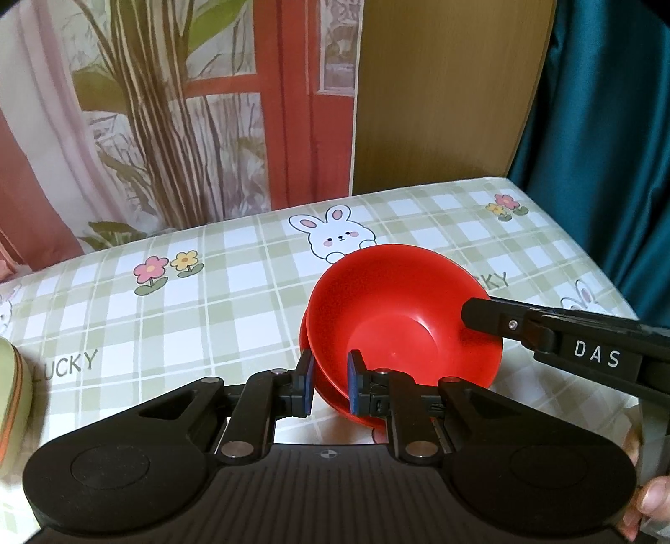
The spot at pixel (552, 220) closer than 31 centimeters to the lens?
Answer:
No
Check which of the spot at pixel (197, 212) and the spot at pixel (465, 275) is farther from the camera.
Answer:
The spot at pixel (197, 212)
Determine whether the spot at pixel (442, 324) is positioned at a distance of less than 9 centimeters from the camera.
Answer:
No
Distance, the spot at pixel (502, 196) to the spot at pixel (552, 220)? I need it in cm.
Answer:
Around 9.4 centimeters
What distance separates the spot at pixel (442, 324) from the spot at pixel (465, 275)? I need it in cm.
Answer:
Around 3.6 centimeters
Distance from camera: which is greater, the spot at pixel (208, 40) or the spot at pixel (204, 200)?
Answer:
The spot at pixel (204, 200)
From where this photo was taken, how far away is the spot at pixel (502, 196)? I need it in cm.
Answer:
Around 42.0 centimeters
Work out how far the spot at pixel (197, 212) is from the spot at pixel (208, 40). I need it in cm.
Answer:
Around 22.5 centimeters
